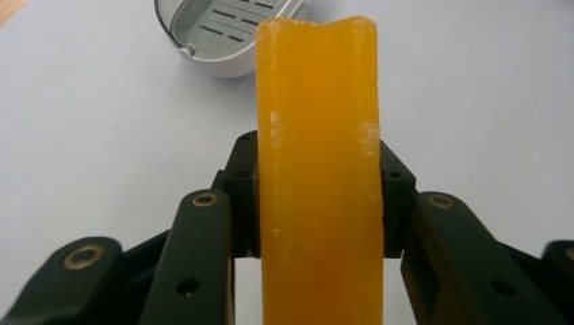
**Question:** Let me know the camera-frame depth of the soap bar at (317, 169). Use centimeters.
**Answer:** Roughly 7.8 centimetres

